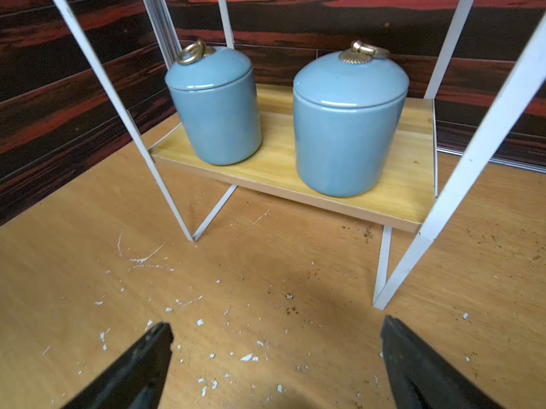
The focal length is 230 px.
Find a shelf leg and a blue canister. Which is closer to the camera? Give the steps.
Shelf leg: at (86, 44), depth ≈ 18.0 cm
Blue canister: at (350, 88), depth ≈ 13.8 cm
Comparison: 13.8 < 18.0
Answer: blue canister
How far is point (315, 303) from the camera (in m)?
0.296
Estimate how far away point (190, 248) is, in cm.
37.2
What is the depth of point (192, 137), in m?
0.216
